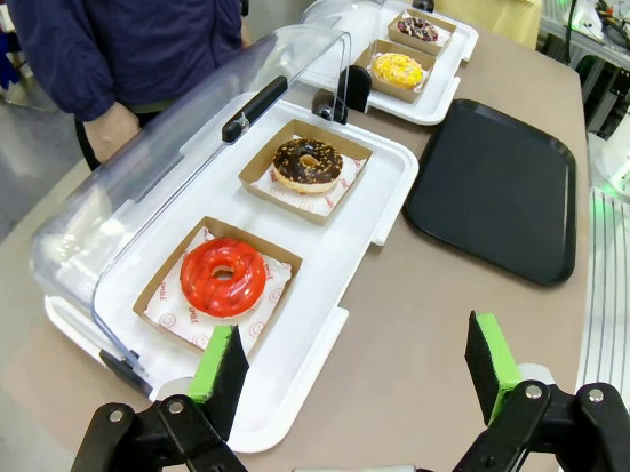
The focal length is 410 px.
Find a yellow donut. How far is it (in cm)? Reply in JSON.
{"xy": [396, 69], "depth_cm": 72.3}
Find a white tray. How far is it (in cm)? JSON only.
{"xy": [286, 362], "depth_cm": 40.4}
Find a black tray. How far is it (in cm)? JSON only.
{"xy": [492, 194], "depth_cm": 59.5}
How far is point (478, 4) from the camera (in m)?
1.505
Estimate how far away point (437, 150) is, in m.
0.645
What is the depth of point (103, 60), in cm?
54.2
